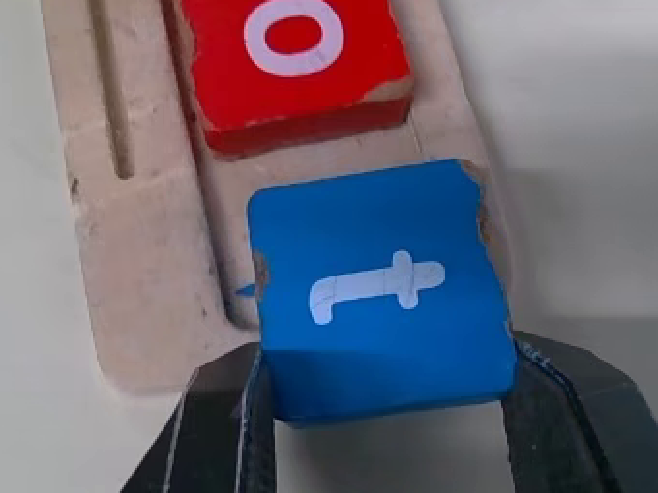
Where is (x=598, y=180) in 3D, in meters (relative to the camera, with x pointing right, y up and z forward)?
(0.044, 0.010, 0.126)

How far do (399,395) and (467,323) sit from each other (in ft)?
0.041

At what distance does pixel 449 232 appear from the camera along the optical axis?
3.97 inches

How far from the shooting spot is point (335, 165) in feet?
0.395

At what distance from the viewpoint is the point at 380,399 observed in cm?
8.8

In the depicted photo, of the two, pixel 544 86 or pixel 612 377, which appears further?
pixel 544 86

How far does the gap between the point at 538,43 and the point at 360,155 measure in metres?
0.040

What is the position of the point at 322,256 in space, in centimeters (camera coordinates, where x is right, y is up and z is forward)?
(-0.1, -0.1, 9.3)

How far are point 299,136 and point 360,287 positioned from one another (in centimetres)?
3.7

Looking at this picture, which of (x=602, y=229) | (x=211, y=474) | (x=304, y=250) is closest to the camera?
(x=211, y=474)

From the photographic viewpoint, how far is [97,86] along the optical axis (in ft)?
0.403

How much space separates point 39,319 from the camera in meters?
0.117

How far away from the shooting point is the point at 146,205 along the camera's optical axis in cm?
11.6

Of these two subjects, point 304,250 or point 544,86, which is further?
point 544,86

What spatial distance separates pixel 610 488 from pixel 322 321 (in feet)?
0.133

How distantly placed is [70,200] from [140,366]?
0.031 meters

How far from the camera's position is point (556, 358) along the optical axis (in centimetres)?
8.3

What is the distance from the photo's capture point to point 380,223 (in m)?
0.102

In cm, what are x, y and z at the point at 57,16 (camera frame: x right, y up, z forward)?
(-4.4, 3.7, 12.7)

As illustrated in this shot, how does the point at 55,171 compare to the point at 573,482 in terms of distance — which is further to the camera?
the point at 55,171

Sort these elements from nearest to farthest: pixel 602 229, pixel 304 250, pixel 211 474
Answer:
pixel 211 474, pixel 304 250, pixel 602 229

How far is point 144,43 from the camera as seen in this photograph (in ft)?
0.409
